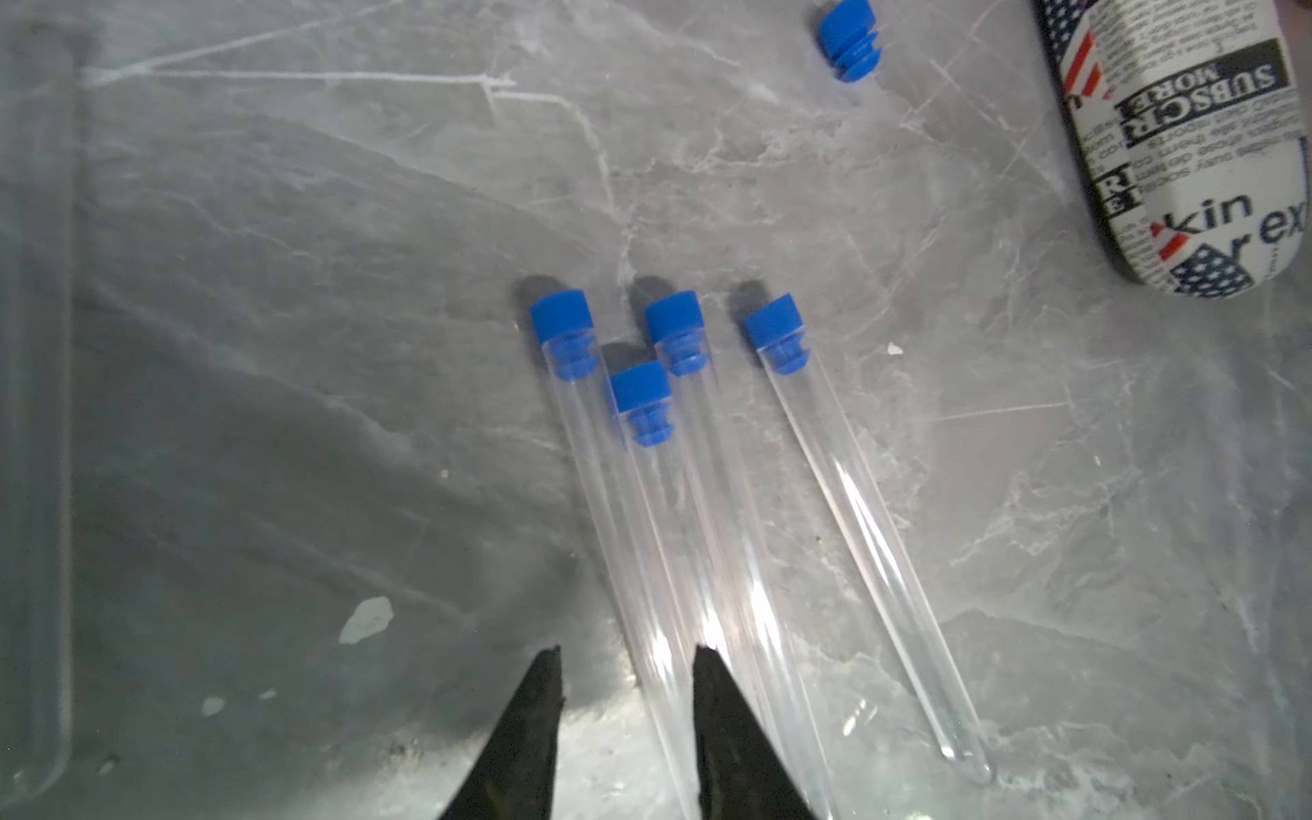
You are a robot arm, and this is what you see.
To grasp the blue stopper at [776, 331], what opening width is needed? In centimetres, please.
Around 1.4 centimeters
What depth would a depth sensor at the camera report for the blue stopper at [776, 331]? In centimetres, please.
Around 13.2 centimeters
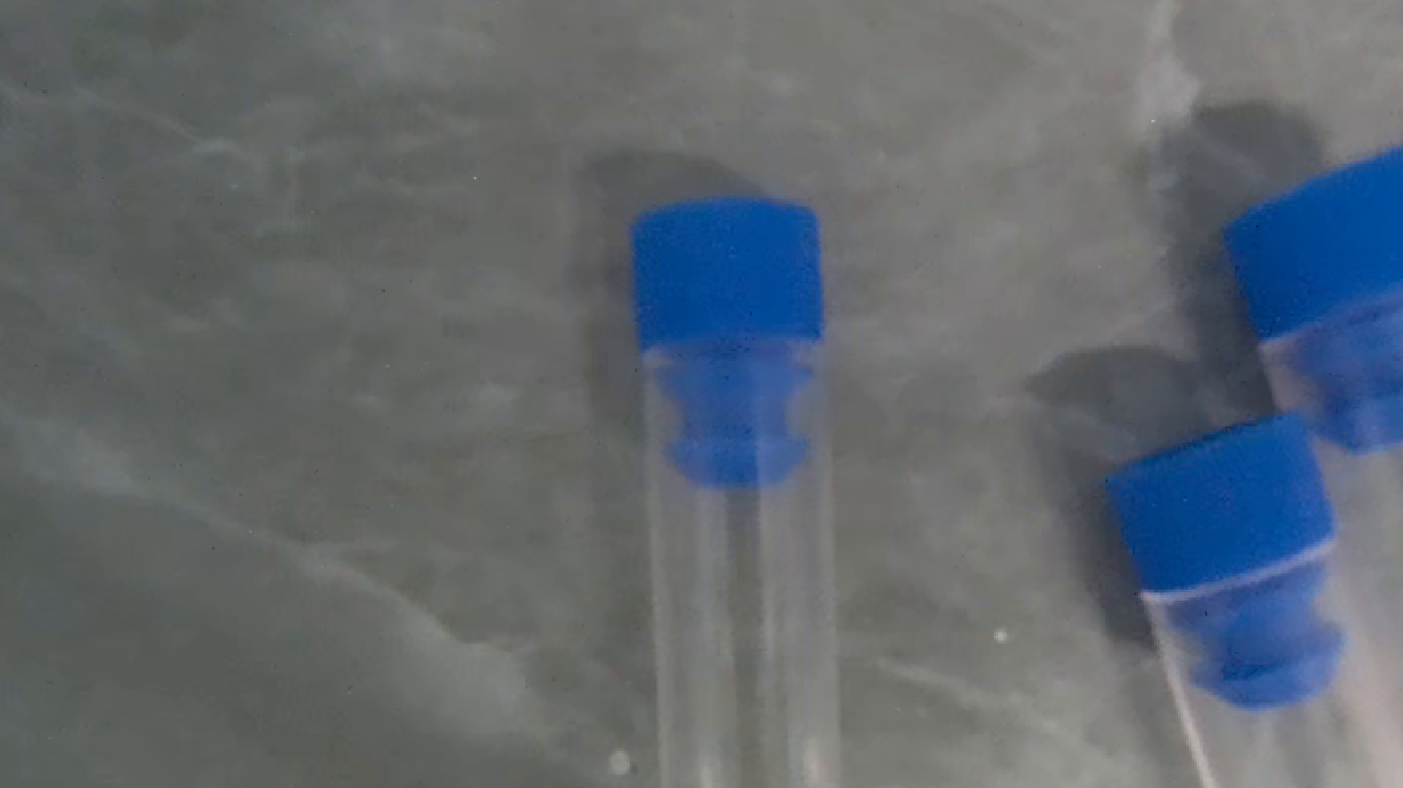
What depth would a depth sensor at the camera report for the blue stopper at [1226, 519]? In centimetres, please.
Around 8.1 centimeters
